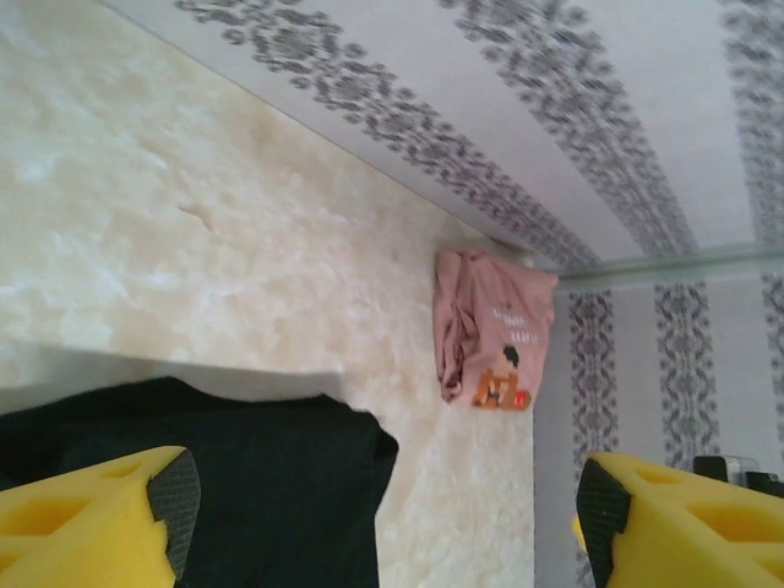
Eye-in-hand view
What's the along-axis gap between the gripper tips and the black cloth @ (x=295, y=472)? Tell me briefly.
Looks like 19.5 centimeters.
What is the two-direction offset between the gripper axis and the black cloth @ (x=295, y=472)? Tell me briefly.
Shift 6.8 centimeters left and 20.2 centimeters down.
